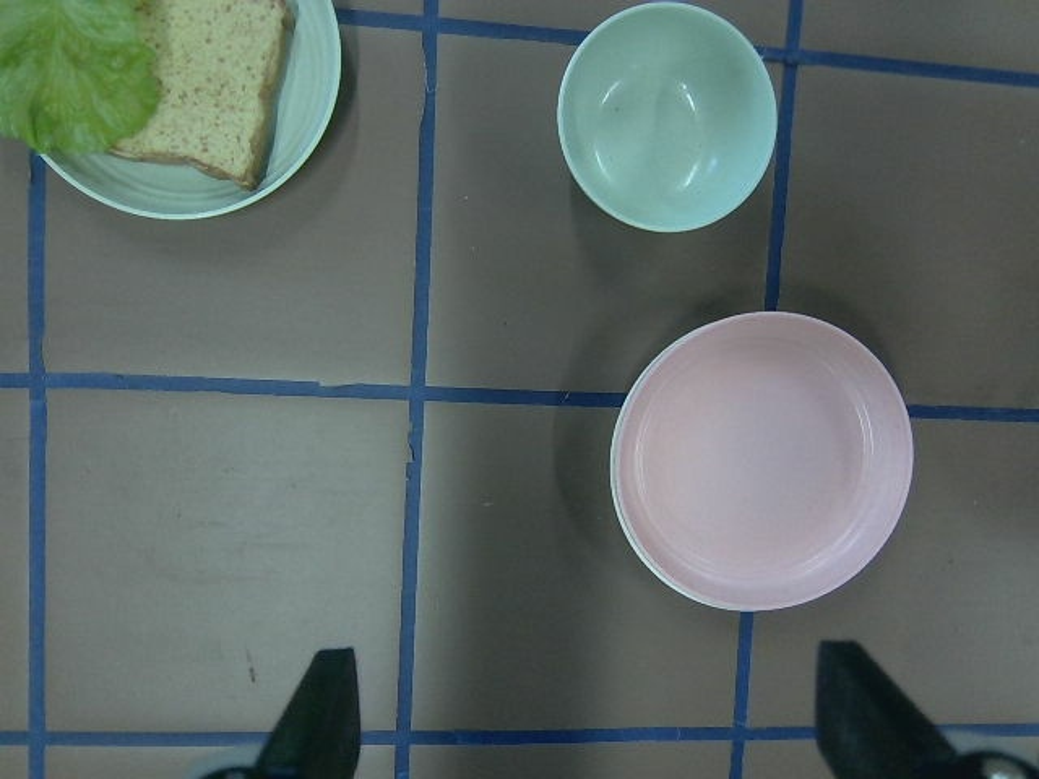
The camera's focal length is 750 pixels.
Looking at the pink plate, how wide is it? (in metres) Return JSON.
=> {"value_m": 0.205}
